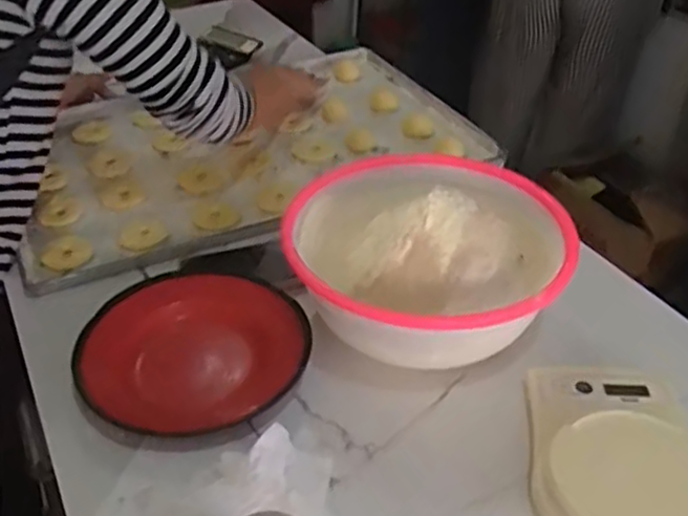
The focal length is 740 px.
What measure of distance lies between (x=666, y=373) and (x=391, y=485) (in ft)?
0.90

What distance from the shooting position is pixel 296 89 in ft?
3.48

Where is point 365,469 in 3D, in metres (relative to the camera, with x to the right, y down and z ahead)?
(0.017, 0.173, 0.611)

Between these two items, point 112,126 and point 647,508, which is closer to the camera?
point 647,508

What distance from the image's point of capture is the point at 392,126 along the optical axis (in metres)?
1.02

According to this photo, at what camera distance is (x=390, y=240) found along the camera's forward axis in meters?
0.68

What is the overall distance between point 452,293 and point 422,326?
58 millimetres

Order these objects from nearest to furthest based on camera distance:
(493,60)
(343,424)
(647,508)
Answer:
(647,508), (343,424), (493,60)

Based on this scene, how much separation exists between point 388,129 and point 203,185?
27.0 centimetres

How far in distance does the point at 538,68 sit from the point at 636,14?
0.732 feet

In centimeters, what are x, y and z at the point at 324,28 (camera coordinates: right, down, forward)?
(-6.5, -76.0, 247.3)

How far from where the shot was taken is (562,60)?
167.9 centimetres

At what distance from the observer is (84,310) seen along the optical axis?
0.79m

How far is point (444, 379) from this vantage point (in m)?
0.68

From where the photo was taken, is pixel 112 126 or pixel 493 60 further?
pixel 493 60

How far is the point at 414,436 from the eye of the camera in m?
0.64

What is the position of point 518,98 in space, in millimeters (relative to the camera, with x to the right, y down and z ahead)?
(417, -383, 1814)

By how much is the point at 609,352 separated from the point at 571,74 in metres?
1.13

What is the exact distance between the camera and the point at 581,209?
1.77 meters

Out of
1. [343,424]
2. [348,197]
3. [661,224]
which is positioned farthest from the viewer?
[661,224]

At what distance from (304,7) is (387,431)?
198.3 cm

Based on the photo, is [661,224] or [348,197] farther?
[661,224]

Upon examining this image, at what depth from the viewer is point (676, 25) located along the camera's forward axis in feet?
5.45
